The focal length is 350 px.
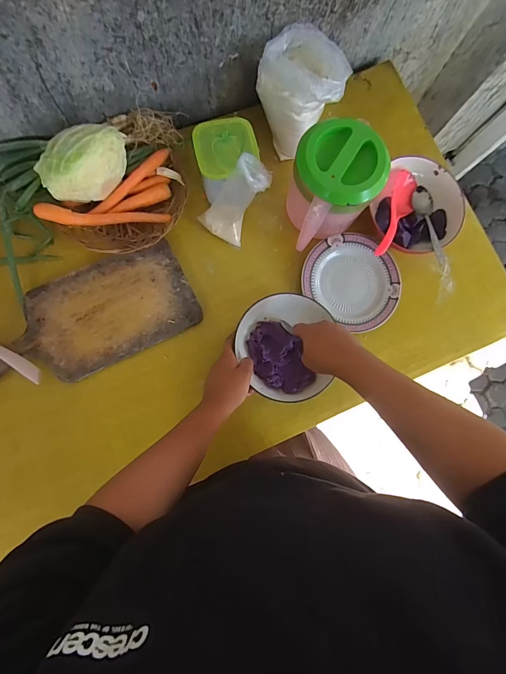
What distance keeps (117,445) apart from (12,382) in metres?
0.196

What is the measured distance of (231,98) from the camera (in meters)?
0.650

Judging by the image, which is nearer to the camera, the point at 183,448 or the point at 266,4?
the point at 183,448

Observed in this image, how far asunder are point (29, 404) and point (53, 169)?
35.8 centimetres

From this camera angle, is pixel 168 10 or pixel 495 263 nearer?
pixel 168 10

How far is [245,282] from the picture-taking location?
617mm

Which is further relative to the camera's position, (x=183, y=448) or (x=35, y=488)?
(x=35, y=488)

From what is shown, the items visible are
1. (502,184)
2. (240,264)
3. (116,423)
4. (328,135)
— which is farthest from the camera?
(502,184)

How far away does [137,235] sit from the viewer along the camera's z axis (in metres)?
0.602

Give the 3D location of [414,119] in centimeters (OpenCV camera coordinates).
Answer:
(32.6, -43.9, 69.9)

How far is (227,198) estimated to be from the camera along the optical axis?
1.830ft

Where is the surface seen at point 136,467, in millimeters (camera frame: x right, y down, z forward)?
(-133, 150, 397)

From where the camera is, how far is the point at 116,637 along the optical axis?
0.186 metres

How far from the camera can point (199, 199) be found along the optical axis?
63.4cm

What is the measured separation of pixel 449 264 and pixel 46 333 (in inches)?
28.40

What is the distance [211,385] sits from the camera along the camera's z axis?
0.513 metres

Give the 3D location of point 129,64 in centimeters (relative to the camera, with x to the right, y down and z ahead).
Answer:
(-18.3, -40.2, 51.1)

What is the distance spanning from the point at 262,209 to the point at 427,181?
31.2 centimetres

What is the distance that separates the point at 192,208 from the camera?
62.9cm

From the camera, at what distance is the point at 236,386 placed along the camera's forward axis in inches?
19.56

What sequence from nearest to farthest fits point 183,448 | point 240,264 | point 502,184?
point 183,448 → point 240,264 → point 502,184

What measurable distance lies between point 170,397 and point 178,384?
25 millimetres

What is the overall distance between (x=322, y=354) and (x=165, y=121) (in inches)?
18.65
